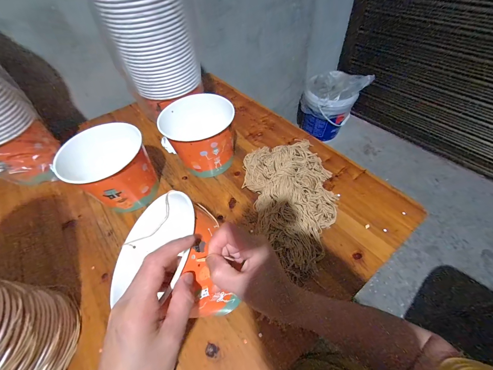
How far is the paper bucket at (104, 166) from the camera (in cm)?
47.1
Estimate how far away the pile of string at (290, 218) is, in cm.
45.2
